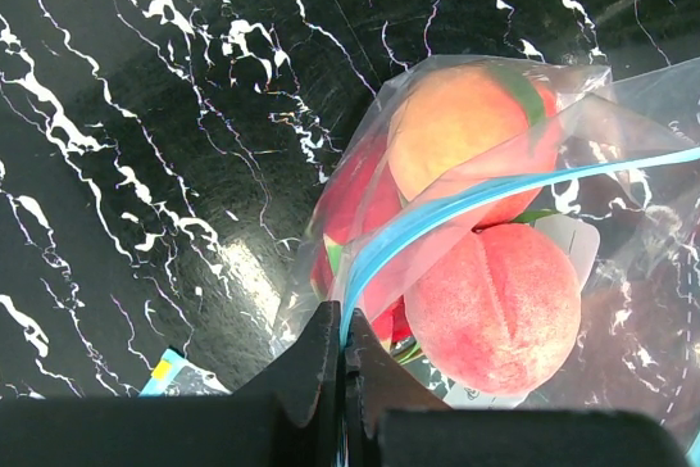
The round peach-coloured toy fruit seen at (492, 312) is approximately 0.072 m in width.
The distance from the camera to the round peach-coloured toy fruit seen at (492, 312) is 0.202 m.
